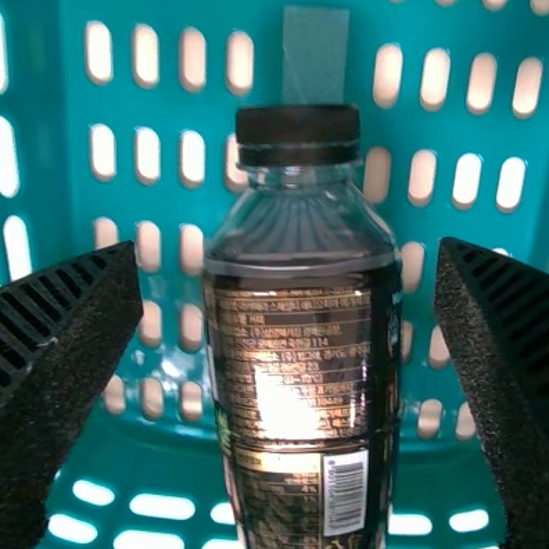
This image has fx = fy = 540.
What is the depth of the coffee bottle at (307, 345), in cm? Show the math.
Physical span ≈ 6.2 cm
Endpoints: (207, 345), (397, 345)
Span in pixels = 397 − 207 = 190 px
Depth = focal length × physical span / span in pixels = 540 × 6.2 / 190 = 17.6 cm
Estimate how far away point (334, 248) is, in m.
0.164
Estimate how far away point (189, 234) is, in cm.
23.2
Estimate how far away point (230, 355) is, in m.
0.171
